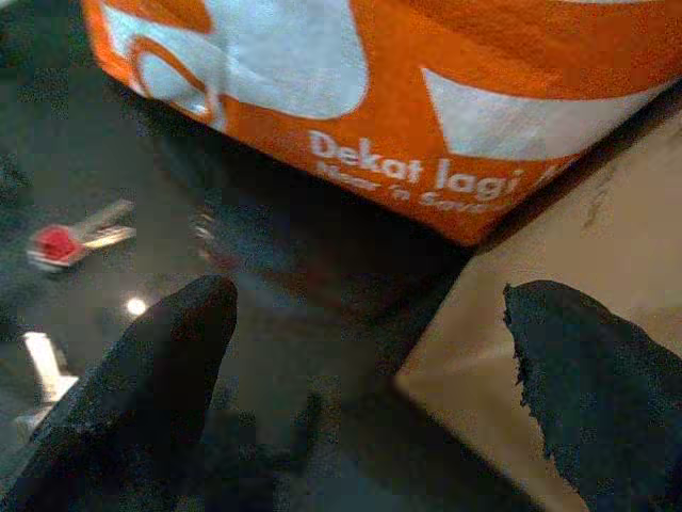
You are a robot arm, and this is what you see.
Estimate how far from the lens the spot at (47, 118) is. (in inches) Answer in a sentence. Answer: The z-distance from the camera to the spot at (47, 118) is 9.3 inches.
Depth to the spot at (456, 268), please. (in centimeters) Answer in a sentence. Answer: The camera sees the spot at (456, 268) at a depth of 27.2 centimeters.
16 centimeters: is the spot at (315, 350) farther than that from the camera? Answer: Yes
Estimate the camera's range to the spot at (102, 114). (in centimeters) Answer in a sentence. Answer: The camera sees the spot at (102, 114) at a depth of 24.8 centimeters.
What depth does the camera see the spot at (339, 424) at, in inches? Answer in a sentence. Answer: The distance from the camera to the spot at (339, 424) is 8.6 inches.
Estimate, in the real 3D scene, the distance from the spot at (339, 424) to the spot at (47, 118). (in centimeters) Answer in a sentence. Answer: The spot at (339, 424) and the spot at (47, 118) sit about 22.9 centimeters from each other.
